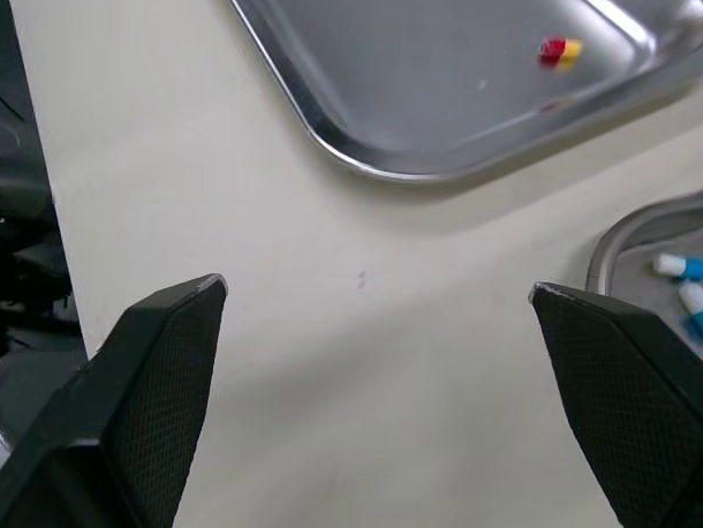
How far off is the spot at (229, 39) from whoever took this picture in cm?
22.9

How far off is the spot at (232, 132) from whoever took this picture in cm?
20.1

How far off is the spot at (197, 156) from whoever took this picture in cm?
19.5

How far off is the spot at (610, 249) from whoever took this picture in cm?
14.5

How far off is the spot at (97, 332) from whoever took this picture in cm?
15.9

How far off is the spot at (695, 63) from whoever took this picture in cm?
19.0

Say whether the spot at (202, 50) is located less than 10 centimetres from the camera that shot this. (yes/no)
No

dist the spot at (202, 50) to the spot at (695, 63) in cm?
22.7

